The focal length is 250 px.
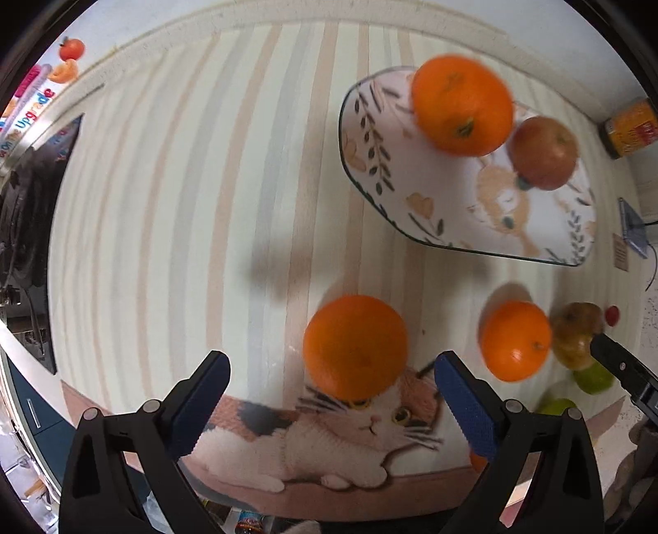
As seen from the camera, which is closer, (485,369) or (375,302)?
(375,302)

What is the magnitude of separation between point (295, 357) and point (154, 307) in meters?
0.129

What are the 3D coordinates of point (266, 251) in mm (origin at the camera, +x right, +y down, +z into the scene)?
(-46, -20, 175)

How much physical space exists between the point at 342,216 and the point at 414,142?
0.084 metres

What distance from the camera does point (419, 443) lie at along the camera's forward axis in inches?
6.87

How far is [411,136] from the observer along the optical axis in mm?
167

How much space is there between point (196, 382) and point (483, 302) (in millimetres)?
197

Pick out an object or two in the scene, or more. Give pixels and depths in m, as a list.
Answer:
- orange (355, 347): 0.127 m
- counter (164, 226): 0.175 m

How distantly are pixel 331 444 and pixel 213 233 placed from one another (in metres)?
0.192

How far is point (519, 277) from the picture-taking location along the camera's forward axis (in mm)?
174

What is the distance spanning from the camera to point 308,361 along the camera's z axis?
14.0 cm

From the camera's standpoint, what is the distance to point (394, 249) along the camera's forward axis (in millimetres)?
175

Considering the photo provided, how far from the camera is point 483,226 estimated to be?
16.4 centimetres

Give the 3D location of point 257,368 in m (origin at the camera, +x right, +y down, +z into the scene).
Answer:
(-0.055, 0.067, 0.175)

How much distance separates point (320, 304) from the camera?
0.175 meters

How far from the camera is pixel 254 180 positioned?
175 millimetres
